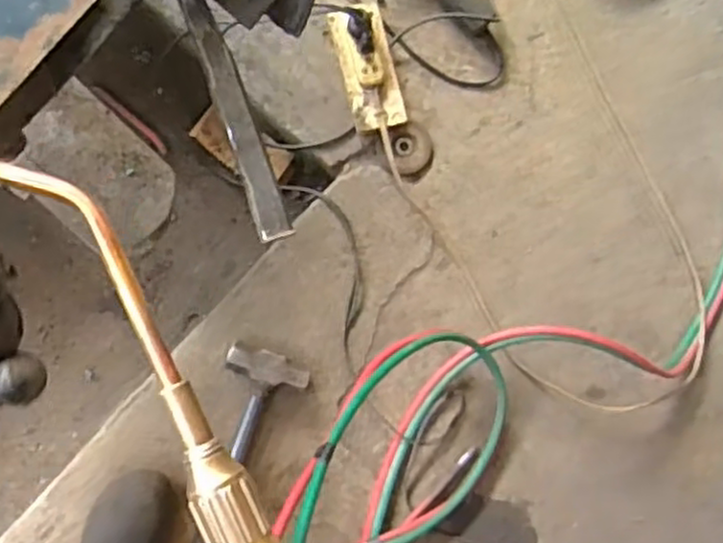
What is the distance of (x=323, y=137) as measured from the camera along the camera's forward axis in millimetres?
1169

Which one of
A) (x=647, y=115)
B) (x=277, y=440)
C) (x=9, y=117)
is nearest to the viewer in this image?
(x=9, y=117)

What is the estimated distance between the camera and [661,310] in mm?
1308

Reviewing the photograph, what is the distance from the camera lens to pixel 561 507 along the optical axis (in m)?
1.27

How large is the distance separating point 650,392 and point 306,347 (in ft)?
2.00

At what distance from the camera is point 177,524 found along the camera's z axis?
3.559 feet

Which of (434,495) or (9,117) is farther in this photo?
(434,495)

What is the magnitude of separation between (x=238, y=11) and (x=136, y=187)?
0.38m

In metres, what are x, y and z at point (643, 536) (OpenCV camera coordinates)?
(0.502, 0.476, 1.313)

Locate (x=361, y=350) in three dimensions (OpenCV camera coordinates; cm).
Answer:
(-0.3, 12.9, 117.0)

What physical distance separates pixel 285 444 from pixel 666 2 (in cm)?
100.8

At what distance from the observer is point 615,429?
4.211 feet

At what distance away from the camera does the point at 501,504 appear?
1.24 metres

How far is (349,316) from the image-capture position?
116.9 cm

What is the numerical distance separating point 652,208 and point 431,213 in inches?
15.81

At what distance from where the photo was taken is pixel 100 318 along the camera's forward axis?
1170mm

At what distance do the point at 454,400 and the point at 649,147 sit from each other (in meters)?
0.56

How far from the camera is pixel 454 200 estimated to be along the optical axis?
1.22m

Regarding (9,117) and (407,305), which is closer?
(9,117)

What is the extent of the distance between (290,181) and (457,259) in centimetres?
31.1

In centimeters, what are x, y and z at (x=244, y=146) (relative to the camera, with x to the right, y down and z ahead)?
(-7.8, -8.2, 48.2)

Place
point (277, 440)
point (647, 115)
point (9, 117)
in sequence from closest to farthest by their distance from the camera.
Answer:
point (9, 117), point (277, 440), point (647, 115)

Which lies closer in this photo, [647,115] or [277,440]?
[277,440]
